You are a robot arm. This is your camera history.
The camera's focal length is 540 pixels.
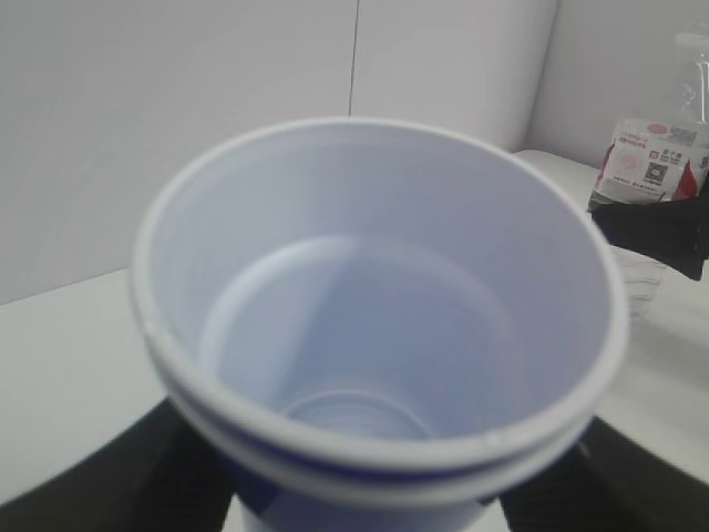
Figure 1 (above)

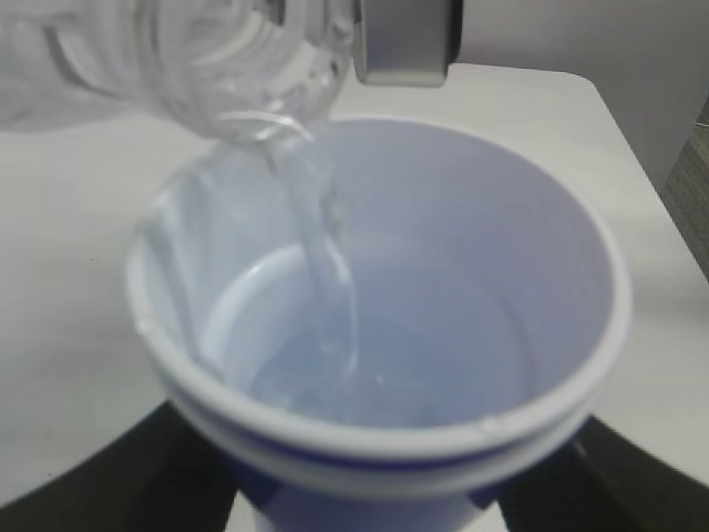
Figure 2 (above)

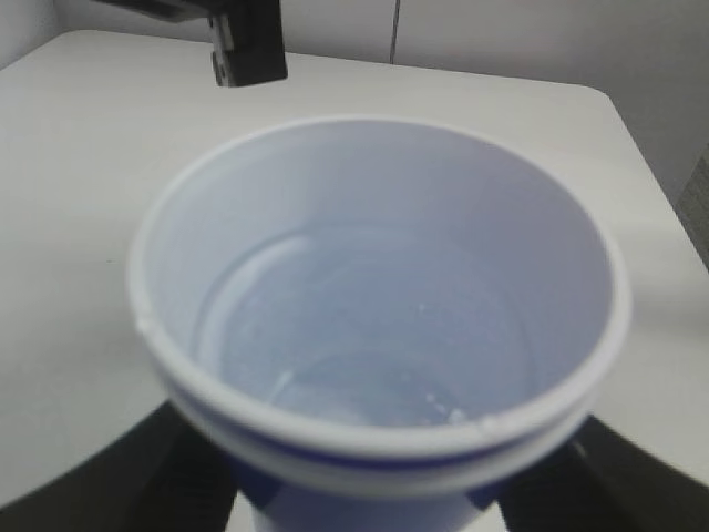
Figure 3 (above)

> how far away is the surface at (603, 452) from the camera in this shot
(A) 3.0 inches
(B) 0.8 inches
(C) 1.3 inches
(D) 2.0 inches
A
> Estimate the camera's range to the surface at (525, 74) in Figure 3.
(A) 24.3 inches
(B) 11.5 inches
A
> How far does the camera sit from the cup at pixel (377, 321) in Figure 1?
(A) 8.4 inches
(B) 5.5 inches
B
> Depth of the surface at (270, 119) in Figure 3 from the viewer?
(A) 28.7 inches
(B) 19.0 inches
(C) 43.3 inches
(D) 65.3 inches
B
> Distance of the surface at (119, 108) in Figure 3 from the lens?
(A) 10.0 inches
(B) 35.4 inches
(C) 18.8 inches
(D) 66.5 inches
C
